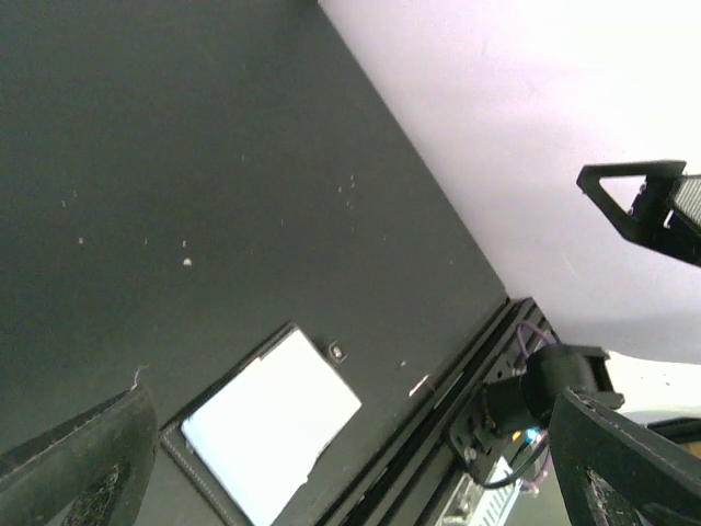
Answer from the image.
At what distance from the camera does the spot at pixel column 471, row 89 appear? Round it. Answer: about 74 centimeters
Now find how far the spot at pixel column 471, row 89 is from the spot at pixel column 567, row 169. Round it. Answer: about 21 centimeters
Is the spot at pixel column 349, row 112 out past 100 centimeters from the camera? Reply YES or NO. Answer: NO
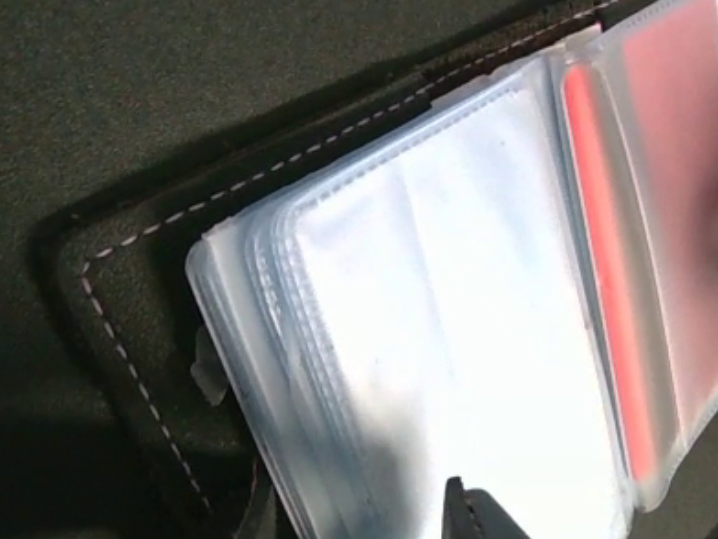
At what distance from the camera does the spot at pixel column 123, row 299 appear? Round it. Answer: about 8 centimeters
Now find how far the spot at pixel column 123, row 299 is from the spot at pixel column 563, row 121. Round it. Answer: about 7 centimeters
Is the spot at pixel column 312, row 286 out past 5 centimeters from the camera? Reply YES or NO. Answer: YES
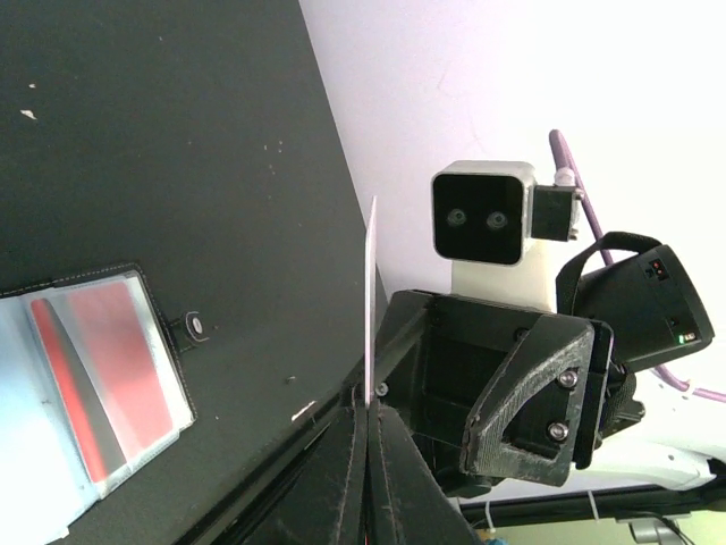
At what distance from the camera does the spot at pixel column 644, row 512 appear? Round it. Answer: about 64 centimeters
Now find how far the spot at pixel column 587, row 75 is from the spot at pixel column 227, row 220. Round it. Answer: about 58 centimeters
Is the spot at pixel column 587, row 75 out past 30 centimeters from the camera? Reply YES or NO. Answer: YES
